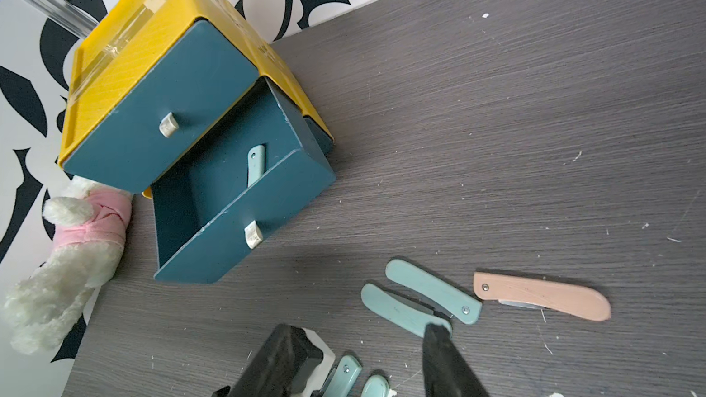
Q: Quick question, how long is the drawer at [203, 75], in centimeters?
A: 18.0 centimeters
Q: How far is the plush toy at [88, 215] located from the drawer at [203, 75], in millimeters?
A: 413 millimeters
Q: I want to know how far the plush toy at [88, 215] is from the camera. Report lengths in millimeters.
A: 502 millimeters
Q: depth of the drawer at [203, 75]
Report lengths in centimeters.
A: 27.8 centimeters
